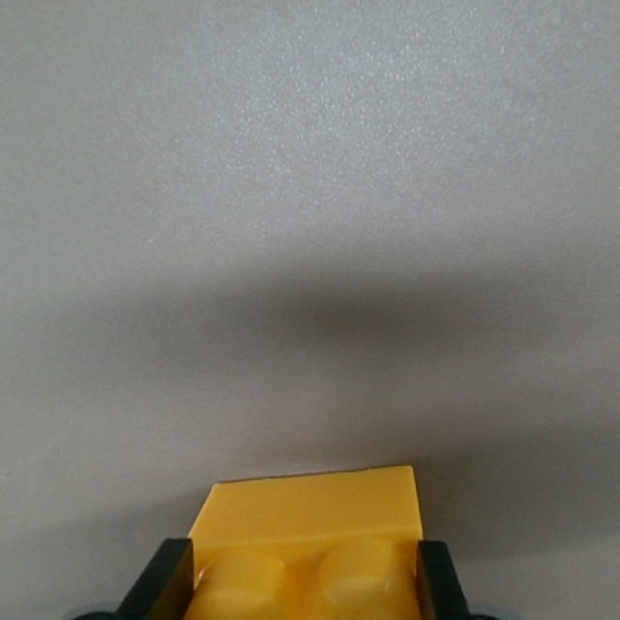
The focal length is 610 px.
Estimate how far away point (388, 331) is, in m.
0.179
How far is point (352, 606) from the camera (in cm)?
13.8
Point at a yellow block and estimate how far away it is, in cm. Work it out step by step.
Location: (306, 517)
Opposite edges: (197, 585), (413, 568)
Size in pixels = √((413 − 197)² + (585 − 568)²) = 217 px
Real size ≈ 5.3 cm
Distance from the camera = focal length × real size / size in pixels = 610 × 5.3 / 217 = 14.9 cm
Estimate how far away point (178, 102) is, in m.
0.166
